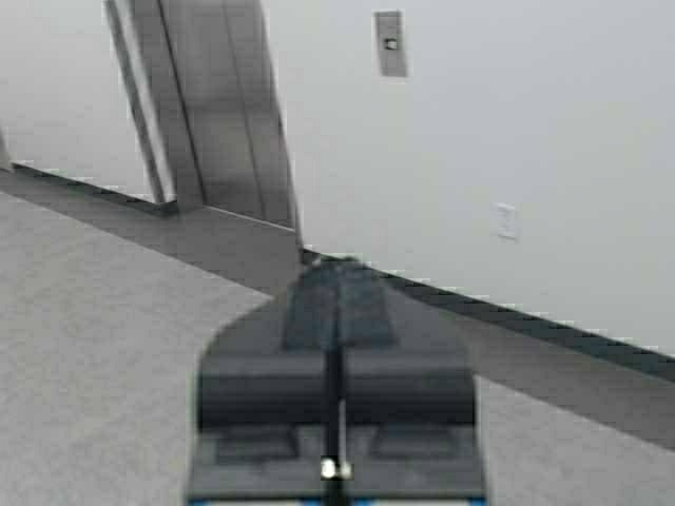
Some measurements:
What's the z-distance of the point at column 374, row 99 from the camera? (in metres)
Approximately 2.180 metres
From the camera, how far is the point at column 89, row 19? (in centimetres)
Approximately 320.2 centimetres
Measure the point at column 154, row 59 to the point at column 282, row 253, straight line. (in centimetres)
Approximately 114.3 centimetres
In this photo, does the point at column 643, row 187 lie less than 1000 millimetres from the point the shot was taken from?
No
